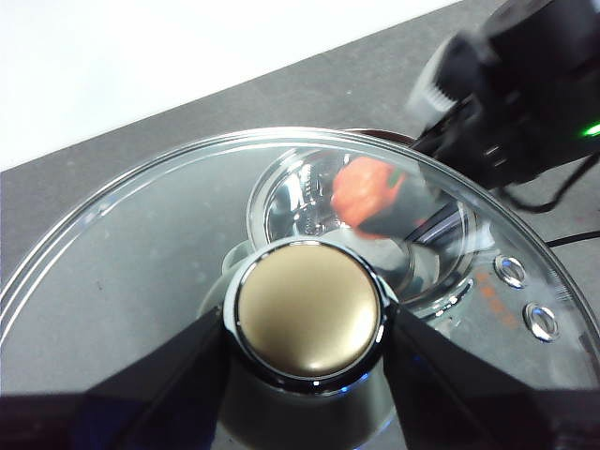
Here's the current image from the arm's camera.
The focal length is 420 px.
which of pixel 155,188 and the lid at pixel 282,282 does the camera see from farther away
That would be pixel 155,188.

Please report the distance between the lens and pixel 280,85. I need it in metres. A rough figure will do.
Pixel 280,85 sits about 0.77 m away.

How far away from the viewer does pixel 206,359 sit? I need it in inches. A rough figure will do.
Looks like 4 in.

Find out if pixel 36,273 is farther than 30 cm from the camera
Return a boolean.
false

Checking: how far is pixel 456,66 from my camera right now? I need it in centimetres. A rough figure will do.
About 25 cm from the camera.

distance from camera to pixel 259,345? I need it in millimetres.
Depth: 100 mm.

